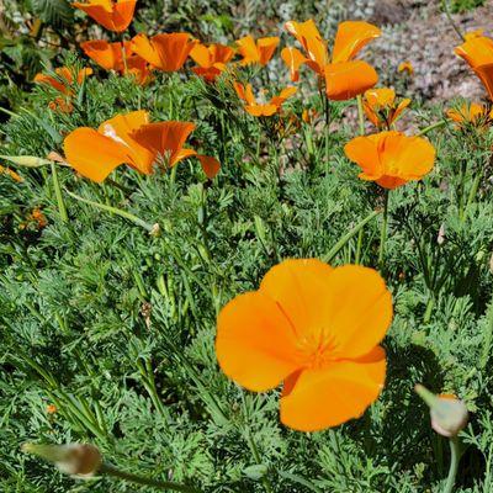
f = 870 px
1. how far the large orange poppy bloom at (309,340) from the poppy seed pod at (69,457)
They're about 103 millimetres apart.
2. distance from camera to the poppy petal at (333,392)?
310 millimetres or so.
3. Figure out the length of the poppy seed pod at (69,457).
Around 26 millimetres long.
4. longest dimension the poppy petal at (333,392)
Around 41 millimetres long.
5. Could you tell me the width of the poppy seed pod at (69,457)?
Maybe 10 millimetres.
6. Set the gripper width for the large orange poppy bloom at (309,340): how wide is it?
Somewhere near 64 millimetres.
